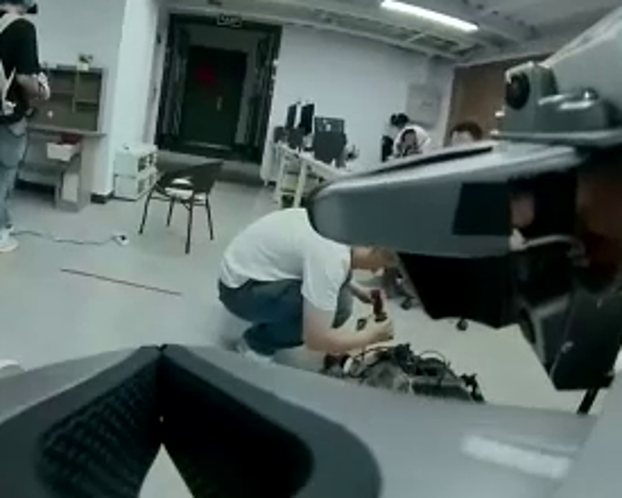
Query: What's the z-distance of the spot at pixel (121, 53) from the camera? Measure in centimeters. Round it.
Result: 243
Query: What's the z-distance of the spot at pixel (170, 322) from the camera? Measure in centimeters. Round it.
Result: 157
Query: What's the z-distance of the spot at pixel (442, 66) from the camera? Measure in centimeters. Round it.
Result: 540
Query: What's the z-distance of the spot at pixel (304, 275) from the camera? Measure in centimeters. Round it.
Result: 132
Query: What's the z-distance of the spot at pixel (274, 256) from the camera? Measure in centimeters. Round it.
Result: 135
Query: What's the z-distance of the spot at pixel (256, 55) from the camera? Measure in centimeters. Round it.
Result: 452
